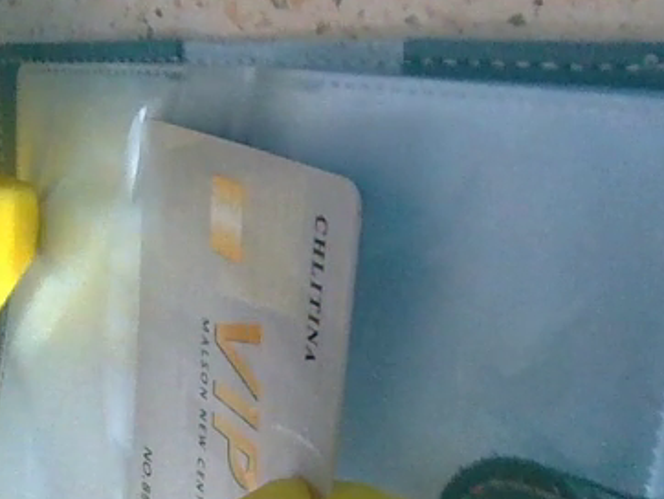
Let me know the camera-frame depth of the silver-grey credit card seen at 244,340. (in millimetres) 107 mm.
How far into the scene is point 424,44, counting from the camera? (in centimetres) 9 cm.
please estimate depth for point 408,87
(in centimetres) 10 cm.
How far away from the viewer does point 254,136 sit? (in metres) 0.11 m.
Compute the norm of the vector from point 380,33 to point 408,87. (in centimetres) 1 cm.
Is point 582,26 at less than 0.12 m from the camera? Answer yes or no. Yes.
